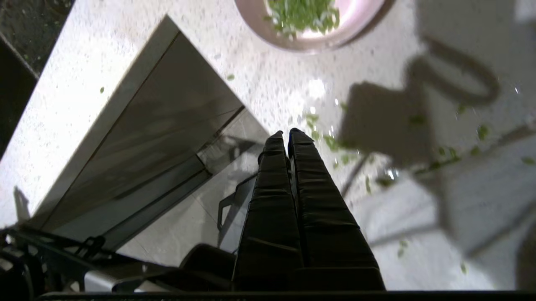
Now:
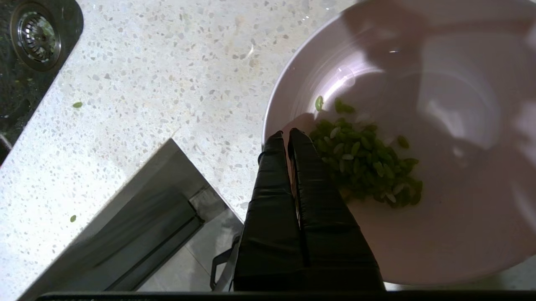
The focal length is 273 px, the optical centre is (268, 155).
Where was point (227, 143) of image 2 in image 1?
[203, 11]
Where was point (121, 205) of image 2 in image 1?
[135, 84]
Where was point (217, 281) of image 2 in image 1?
[223, 223]
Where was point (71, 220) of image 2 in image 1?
[100, 92]
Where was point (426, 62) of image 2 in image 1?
out of view
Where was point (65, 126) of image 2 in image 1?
[94, 16]
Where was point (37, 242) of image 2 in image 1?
[77, 115]
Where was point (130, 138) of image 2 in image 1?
[139, 18]
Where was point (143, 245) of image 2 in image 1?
[157, 187]
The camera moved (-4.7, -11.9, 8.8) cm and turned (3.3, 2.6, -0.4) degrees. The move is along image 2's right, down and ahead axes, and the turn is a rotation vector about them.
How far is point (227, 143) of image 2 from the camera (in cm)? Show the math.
Match in image 1: (203, 11)
Lens distortion: small
Without the rotation = (203, 11) rotated by (-3.3, -2.6, 0.4) degrees = (193, 29)
Parallax in y = 29 − 143 = -114 px
Pixels from centre = 29 − 155 = -126 px
Depth = (focal length × move down − pixels from centre × move ahead) ÷ parallax = (273 × (-11.9) − (-126) × 8.8) ÷ (-114) = (-3248.7 − (-1108.8)) ÷ (-114) = -2139.9 ÷ (-114) = 18.8 cm
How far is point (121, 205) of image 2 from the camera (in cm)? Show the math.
Match in image 1: (135, 84)
Lens distortion: small
Without the rotation = (135, 84) rotated by (-3.3, -2.6, 0.4) degrees = (122, 98)
Parallax in y = 98 − 205 = -107 px
Pixels from centre = 98 − 155 = -57 px
Depth = (focal length × move down − pixels from centre × move ahead) ÷ parallax = (273 × (-11.9) − (-57) × 8.8) ÷ (-107) = (-3248.7 − (-501.6)) ÷ (-107) = -2747.1 ÷ (-107) = 25.7 cm
